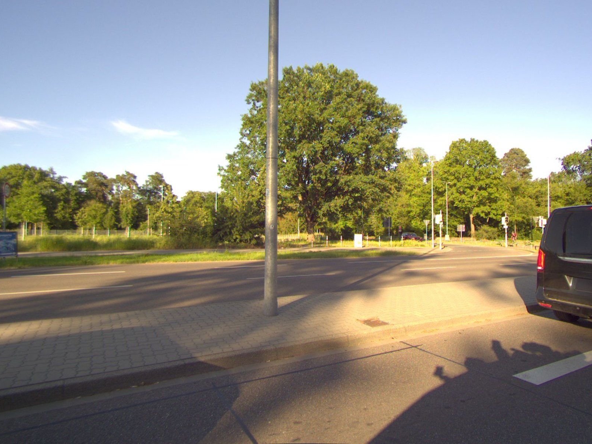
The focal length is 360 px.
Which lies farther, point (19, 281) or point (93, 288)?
point (19, 281)

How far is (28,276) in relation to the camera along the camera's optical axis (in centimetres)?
1007

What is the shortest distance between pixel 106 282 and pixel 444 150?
81.0 meters

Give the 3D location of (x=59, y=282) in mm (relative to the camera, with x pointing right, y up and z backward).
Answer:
(-5672, -1389, -8933)

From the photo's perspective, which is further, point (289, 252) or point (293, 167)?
point (293, 167)

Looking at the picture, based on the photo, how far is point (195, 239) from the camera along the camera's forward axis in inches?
1002

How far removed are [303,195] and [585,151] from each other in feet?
232

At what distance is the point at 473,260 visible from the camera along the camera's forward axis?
1634cm

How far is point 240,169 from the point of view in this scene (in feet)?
139

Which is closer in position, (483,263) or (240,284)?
(240,284)

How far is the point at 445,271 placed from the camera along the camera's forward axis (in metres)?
12.1

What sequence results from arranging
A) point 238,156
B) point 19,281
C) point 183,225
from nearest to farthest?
1. point 19,281
2. point 183,225
3. point 238,156

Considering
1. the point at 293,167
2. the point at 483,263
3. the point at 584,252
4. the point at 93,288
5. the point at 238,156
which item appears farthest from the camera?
the point at 238,156

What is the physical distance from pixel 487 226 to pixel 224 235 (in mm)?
65407

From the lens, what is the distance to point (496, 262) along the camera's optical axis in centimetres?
1513

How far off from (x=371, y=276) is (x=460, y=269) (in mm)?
3978

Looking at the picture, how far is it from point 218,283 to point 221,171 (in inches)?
1291

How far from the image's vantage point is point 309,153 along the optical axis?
38979 millimetres

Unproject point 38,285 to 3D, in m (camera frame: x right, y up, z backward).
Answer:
(-5.80, -1.38, -8.42)

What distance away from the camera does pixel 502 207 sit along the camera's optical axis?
7837 cm

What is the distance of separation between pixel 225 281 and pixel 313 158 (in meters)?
31.6

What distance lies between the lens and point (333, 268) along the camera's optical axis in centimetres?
1231

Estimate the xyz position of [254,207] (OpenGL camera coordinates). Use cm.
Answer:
(-330, 117, -2958)
